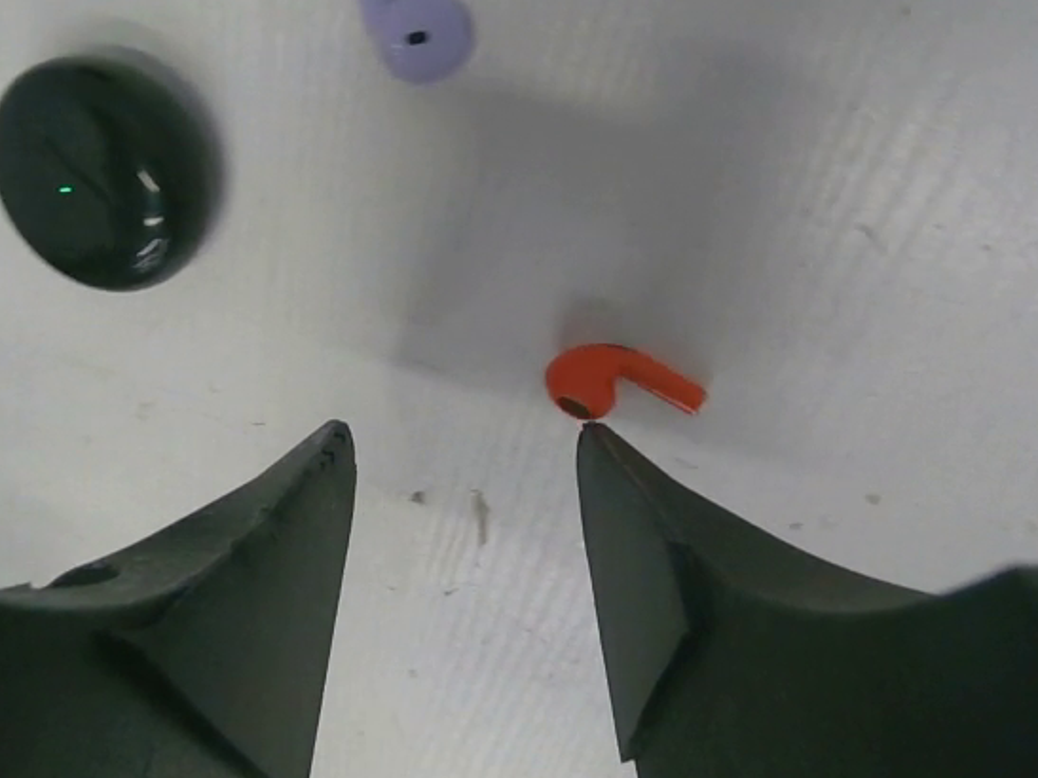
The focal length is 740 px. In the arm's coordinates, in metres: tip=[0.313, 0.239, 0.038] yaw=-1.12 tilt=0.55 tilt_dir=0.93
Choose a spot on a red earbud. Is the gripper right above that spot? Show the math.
Red earbud: pixel (581, 376)
Going straight down, the gripper lands at: (489, 396)
Error right in the image ~ 0.020 m
Error up in the image ~ 0.008 m
Image right, in the arm's axes = (cos(yaw), sin(yaw)) = (cos(-1.12), sin(-1.12)) = (0.436, -0.900)
Image up, in the arm's axes = (-sin(yaw), cos(yaw)) = (0.900, 0.436)
Move = error right * image right + error up * image up = 0.020 * (0.436, -0.900) + 0.008 * (0.900, 0.436) = (0.016, -0.015) m
Target = tip + move = (0.313, 0.239) + (0.016, -0.015) = (0.329, 0.224) m
Length of the move = sqrt(0.016**2 + (-0.015)**2) = 0.022 m
Lined up (within 0.02 m)? 0.022 >= 0.02, so no
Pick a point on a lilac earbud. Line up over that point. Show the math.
Lilac earbud: pixel (422, 29)
Going straight down, the gripper lands at: (489, 396)
Error right in the image ~ -0.011 m
Error up in the image ~ 0.076 m
Image right, in the arm's axes = (cos(yaw), sin(yaw)) = (cos(-1.12), sin(-1.12)) = (0.436, -0.900)
Image up, in the arm's axes = (-sin(yaw), cos(yaw)) = (0.900, 0.436)
Move = error right * image right + error up * image up = -0.011 * (0.436, -0.900) + 0.076 * (0.900, 0.436) = (0.064, 0.043) m
Target = tip + move = (0.313, 0.239) + (0.064, 0.043) = (0.377, 0.282) m
Length of the move = sqrt(0.064**2 + 0.043**2) = 0.077 m
Lined up before moving (within 0.02 m)? 0.077 >= 0.02, so no
